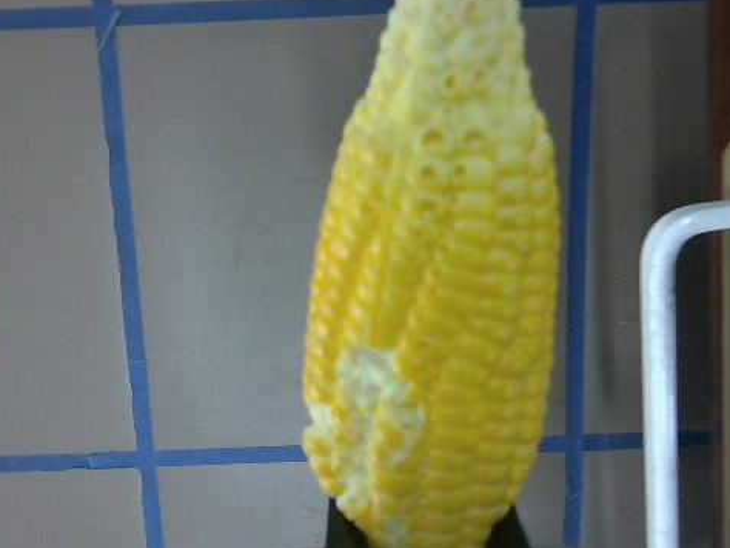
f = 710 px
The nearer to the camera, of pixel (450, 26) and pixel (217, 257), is pixel (450, 26).
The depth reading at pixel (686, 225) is 9 in.
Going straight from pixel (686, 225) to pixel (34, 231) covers 13 in.
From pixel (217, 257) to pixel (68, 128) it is 4 in.
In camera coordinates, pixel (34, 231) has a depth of 15 in.
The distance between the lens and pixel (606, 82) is 14 in.
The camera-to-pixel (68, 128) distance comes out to 15 in.
